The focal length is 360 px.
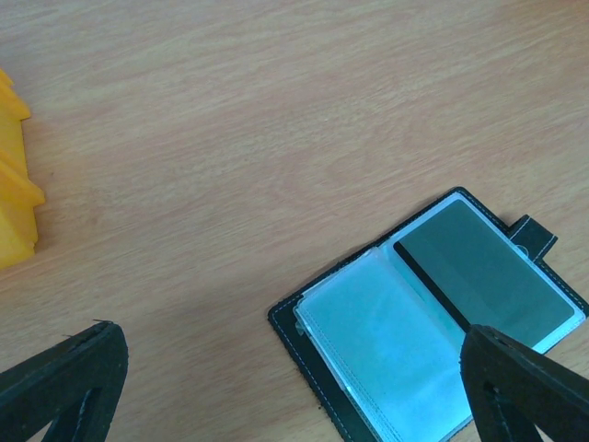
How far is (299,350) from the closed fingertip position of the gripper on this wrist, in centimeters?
11.1

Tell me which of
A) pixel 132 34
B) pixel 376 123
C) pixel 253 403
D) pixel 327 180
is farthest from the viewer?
pixel 132 34

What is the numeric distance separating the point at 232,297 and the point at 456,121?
0.696 ft

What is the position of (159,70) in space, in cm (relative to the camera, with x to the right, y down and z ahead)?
(-11.5, -12.9, 31.2)

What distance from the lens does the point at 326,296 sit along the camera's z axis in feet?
0.67

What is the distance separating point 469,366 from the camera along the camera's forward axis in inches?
3.55

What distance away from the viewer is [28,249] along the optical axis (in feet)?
0.68

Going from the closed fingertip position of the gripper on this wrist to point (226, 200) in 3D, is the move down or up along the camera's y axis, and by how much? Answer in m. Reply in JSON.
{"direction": "up", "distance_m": 0.046}

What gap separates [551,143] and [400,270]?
6.44 inches

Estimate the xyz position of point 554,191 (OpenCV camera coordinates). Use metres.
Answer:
(0.180, -0.019, 0.244)

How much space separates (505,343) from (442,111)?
238 millimetres

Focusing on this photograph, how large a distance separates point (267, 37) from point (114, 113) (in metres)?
0.15

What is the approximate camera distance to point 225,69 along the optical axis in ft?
1.02

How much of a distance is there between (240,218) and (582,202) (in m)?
0.23

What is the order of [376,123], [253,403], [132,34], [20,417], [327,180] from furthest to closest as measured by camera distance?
[132,34] > [376,123] > [327,180] > [253,403] > [20,417]

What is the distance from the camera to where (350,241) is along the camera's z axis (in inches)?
9.15

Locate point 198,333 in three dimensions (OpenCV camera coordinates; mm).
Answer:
(-54, 67, 209)

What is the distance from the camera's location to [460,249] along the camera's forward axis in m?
0.21

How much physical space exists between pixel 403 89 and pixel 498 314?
187 millimetres

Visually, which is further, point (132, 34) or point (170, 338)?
point (132, 34)

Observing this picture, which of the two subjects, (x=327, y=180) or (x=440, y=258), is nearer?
(x=440, y=258)

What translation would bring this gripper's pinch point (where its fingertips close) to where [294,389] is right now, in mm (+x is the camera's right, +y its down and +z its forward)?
(1, 59, 98)

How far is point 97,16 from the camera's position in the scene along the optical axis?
35.1 centimetres

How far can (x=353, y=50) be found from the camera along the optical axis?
316 millimetres

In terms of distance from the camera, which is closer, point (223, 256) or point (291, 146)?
point (223, 256)

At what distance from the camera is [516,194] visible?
0.801ft

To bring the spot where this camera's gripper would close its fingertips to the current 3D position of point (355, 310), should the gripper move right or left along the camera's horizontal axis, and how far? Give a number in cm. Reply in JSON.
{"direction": "right", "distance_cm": 3.5}
